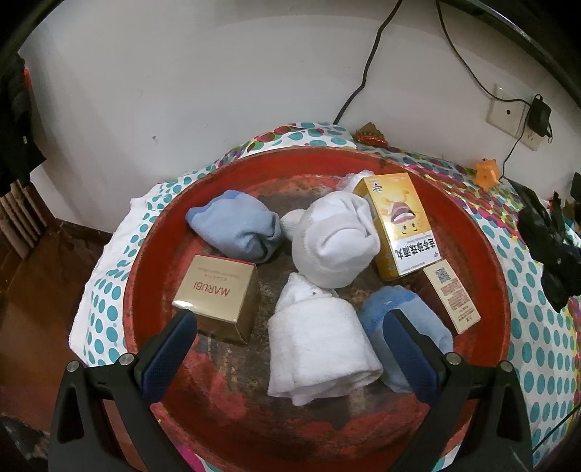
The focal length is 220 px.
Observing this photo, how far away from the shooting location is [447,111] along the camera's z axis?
269 mm

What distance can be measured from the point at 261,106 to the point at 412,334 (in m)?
0.426

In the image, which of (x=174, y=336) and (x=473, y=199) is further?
(x=473, y=199)

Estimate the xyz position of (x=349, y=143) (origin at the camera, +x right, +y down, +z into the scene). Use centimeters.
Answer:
(9.1, -15.5, 30.4)

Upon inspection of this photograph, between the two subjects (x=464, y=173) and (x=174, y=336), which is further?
(x=464, y=173)

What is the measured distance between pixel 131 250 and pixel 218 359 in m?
0.391

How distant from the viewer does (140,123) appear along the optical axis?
42.0 centimetres

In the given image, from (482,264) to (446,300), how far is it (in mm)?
77

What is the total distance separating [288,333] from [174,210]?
0.525ft

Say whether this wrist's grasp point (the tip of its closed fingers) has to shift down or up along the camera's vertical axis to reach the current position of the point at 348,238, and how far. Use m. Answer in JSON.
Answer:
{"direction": "up", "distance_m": 0.039}

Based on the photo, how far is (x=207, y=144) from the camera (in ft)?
1.471

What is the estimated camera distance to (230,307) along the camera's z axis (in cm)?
12.0

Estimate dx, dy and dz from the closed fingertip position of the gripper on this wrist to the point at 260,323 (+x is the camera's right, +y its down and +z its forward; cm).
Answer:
(-2.1, 2.2, 2.7)

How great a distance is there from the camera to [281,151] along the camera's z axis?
25.5 cm

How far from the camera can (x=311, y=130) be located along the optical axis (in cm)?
31.5

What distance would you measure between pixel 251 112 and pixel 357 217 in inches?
14.29

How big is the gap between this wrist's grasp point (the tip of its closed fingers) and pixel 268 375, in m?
0.054

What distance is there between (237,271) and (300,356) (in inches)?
2.55

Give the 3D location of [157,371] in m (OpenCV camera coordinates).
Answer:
(-0.049, 0.046, 0.062)

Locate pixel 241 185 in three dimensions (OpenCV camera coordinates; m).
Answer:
(-0.057, -0.072, 0.253)

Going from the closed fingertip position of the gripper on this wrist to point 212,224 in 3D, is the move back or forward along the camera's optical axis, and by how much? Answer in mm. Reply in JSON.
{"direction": "forward", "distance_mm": 51}

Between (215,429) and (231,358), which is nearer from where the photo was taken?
(215,429)

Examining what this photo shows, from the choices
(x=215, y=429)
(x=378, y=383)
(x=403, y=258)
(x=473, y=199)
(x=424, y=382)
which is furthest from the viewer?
(x=473, y=199)

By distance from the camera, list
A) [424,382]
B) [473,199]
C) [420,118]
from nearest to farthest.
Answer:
1. [424,382]
2. [473,199]
3. [420,118]

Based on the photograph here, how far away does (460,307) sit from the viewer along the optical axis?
0.127 metres

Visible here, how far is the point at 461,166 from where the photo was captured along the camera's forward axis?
1.075 feet

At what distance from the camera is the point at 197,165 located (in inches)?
19.68
